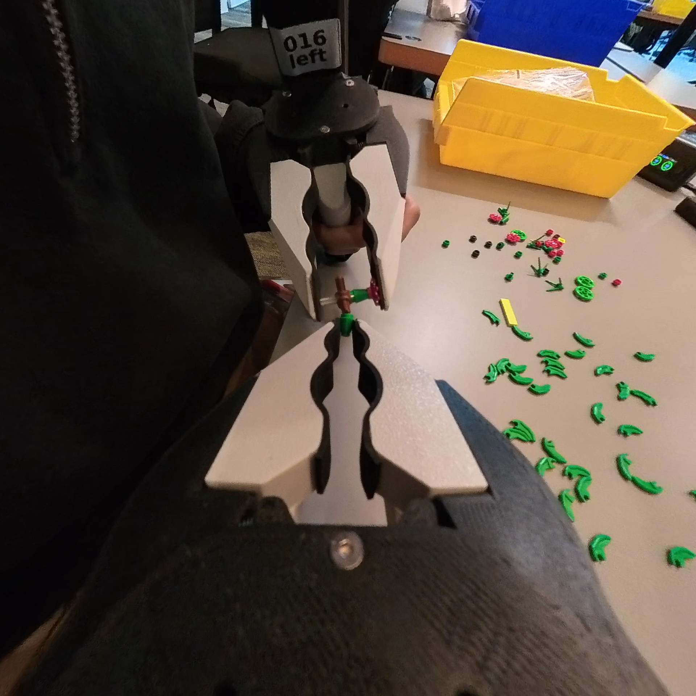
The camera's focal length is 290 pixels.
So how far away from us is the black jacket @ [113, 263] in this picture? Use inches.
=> Maybe 5.8 in.
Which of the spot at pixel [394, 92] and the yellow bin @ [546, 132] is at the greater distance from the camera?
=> The spot at pixel [394, 92].
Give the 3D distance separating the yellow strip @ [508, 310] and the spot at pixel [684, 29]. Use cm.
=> ~162.6 cm
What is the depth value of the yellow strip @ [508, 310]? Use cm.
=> It's roughly 27.5 cm from the lens.
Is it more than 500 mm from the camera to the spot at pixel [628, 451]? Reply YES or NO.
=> NO
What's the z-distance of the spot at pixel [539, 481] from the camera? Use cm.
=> About 6.5 cm from the camera.
